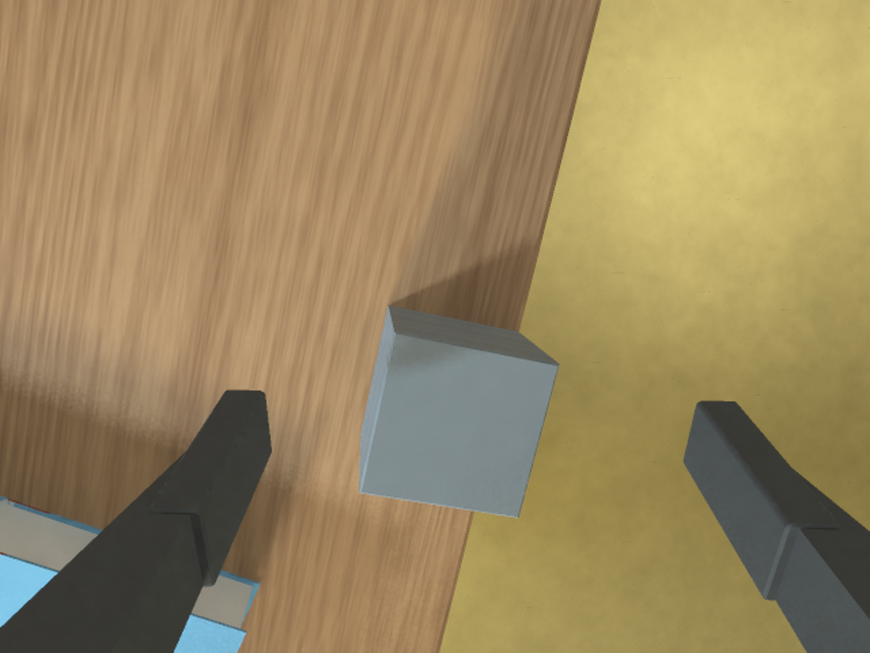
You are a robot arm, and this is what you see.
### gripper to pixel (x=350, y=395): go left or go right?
left

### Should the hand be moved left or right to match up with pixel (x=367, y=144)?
left

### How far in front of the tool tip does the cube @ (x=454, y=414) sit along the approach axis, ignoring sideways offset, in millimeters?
21 millimeters

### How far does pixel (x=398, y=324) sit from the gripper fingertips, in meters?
0.042 meters

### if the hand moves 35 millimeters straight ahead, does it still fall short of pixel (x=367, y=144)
yes

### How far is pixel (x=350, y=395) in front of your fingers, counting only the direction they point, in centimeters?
5.9 centimeters

